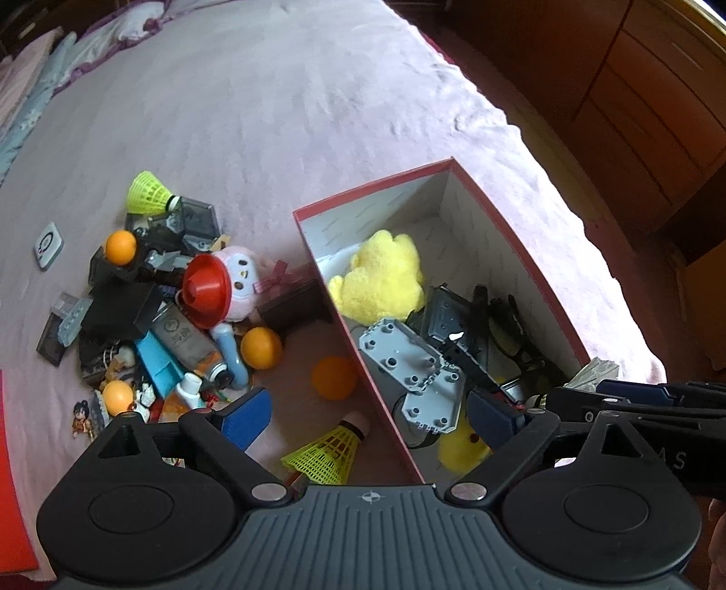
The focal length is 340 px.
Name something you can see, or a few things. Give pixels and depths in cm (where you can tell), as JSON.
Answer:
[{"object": "grey studded plate", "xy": [409, 363], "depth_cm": 27.0}, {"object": "orange ball", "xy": [334, 378], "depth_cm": 28.8}, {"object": "white square gadget", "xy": [49, 245]}, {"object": "yellow-green shuttlecock", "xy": [327, 449], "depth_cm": 25.7}, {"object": "yellow plush", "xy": [381, 277], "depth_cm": 30.4}]

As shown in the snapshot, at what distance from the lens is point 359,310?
30.5 centimetres

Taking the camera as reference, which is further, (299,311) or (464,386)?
(299,311)

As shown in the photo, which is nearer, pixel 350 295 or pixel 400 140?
pixel 350 295

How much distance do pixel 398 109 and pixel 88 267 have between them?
0.529 meters

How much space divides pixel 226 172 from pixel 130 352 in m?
0.272

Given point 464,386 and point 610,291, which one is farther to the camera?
point 610,291

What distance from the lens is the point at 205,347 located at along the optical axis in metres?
0.293

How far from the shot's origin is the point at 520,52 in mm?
1070

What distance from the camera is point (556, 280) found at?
35.9 cm

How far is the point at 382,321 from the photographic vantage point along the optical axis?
0.959 feet

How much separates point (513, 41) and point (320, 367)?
164.7 centimetres

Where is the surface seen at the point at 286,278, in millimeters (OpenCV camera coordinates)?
(-82, -32, 322)

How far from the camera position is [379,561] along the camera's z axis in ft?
0.141

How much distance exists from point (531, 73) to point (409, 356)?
1498mm

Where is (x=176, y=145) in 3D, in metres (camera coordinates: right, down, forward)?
(-0.320, -0.272, 0.443)

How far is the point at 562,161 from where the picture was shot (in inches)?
42.11

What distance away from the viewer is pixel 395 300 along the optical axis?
0.302 metres
